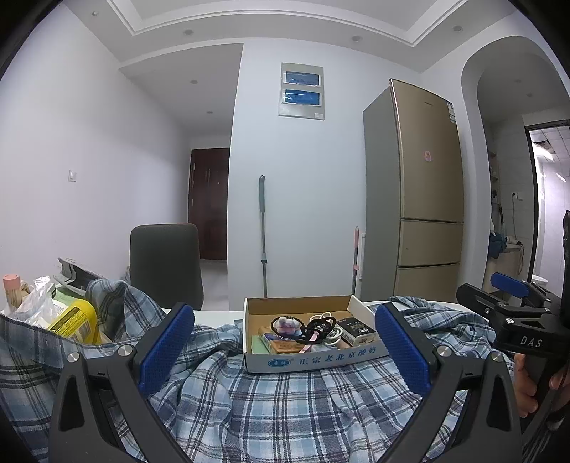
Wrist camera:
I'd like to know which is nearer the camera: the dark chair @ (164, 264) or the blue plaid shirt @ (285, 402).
The blue plaid shirt.
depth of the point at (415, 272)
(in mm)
Around 1021 millimeters.
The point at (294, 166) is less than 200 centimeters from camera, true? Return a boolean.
True
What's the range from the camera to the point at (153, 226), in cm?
Around 86 centimeters.
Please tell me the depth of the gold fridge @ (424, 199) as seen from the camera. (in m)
Around 0.97 meters.
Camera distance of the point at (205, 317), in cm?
Around 44 centimeters.
